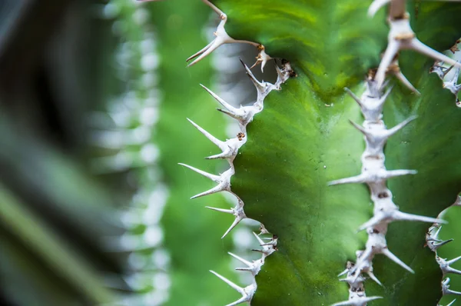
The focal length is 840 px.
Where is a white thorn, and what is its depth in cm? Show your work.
Position in the image: (373, 177)
Edges: (328, 183), (416, 171)
Size in pixels = sqrt((416 - 328)^2 + (183 - 171)^2) = 89 px
Physical size ≈ 1.8 cm
Depth = focal length * physical size / size in pixels = 840 * 1.8 / 89 = 17.0 cm
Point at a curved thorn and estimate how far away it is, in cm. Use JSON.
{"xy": [386, 61], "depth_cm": 15.3}
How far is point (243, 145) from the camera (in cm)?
18.4
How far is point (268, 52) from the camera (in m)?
0.183
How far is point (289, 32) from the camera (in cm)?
18.1
